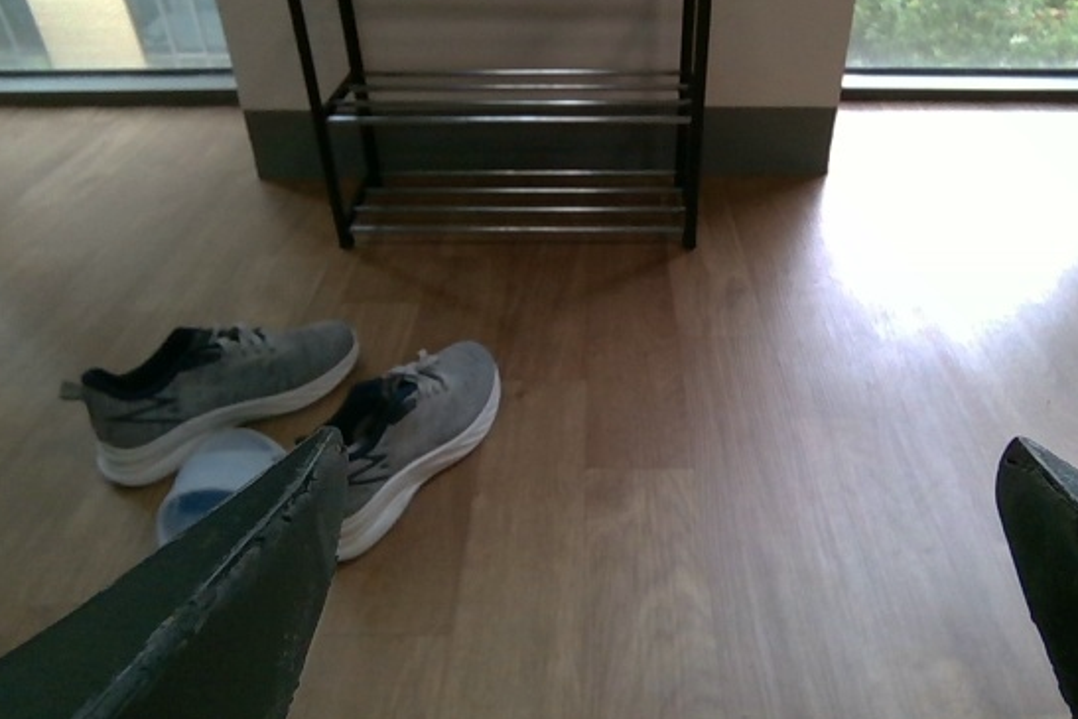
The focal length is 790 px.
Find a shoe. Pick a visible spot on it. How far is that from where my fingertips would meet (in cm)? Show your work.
Where the fingertips would meet: at (671, 457), depth ≈ 10.0 cm
Shoe: at (221, 379), depth ≈ 75.5 cm
Ahead = object depth − fingertip depth = 75.5 − 10.0 = 65.5 cm
Right of the fingertips ≈ -38.3 cm
Down from the fingertips ≈ 7.2 cm
Straight-line distance = √(ahead² + right² + down²) = √(65.5² + (-38.3)² + 7.2²) = 76.2 cm
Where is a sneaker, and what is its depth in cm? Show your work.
Location: (414, 420)
Edges: (351, 391), (433, 476)
Apparent size = √((433 − 351)² + (476 − 391)²) = 118 px
Real size ≈ 10.4 cm
Depth = focal length × real size / apparent size = 790 × 10.4 / 118 = 69.6 cm
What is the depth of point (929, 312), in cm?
98.7
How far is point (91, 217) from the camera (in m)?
1.169
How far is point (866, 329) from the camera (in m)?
0.953
